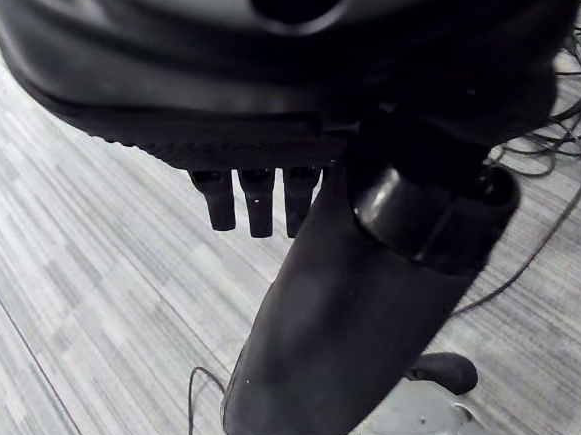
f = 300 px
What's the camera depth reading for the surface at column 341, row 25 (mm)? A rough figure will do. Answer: 42
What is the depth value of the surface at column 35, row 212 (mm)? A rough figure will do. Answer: 941
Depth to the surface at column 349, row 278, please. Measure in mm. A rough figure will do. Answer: 61
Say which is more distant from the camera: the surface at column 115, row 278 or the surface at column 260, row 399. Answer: surface at column 115, row 278
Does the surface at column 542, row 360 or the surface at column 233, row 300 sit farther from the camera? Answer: surface at column 233, row 300
